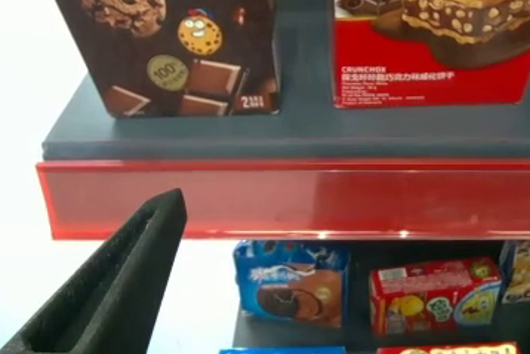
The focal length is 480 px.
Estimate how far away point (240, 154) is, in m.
0.232
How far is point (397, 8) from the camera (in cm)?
20.4
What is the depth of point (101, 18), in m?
0.205
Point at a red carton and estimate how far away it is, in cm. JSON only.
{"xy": [434, 295], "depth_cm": 55.6}
